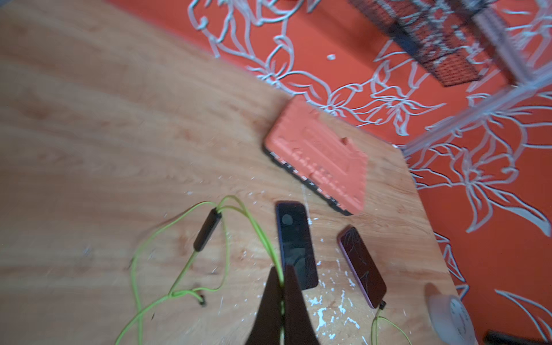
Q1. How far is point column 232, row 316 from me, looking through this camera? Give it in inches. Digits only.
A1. 10.6

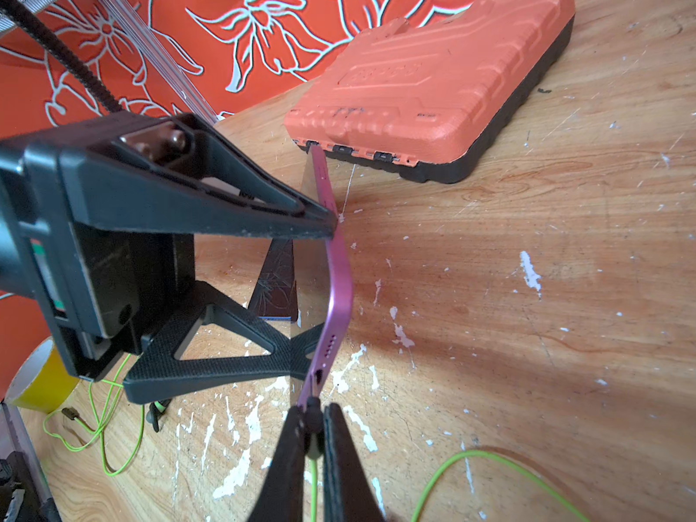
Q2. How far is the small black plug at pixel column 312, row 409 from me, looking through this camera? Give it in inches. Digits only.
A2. 3.7

